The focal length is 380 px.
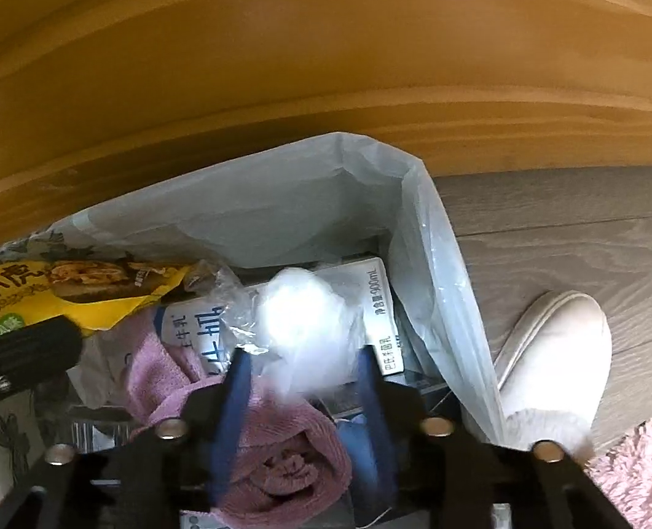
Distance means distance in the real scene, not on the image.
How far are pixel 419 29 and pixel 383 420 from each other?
127mm

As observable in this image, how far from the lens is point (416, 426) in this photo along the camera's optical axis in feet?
0.28

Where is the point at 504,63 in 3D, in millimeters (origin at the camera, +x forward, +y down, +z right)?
(134, -86, 78)

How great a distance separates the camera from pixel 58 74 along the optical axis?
0.326 ft

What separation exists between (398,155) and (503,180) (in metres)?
0.24

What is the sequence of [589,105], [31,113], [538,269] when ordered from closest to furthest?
1. [31,113]
2. [589,105]
3. [538,269]

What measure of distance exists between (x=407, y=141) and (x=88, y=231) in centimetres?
17.6

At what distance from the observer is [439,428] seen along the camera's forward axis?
0.274 feet

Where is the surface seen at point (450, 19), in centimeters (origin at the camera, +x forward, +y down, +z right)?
(10.8, -8.6, 4.5)

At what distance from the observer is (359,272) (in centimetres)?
21.7

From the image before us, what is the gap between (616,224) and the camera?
334 mm

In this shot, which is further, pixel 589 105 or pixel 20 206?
pixel 20 206

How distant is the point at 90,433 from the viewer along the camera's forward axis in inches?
7.17

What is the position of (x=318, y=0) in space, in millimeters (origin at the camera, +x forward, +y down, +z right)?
(97, -82, -1)

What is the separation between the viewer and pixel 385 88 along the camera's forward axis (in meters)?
0.15

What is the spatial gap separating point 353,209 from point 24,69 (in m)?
0.16

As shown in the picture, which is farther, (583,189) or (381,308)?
(583,189)

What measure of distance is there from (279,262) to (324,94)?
0.11m

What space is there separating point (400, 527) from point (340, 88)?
20.4 cm

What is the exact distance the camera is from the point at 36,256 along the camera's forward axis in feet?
0.50

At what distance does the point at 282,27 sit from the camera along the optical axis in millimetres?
108

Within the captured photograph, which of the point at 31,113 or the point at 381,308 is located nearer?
the point at 31,113

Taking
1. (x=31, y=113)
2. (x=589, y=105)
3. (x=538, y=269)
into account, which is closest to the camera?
(x=31, y=113)
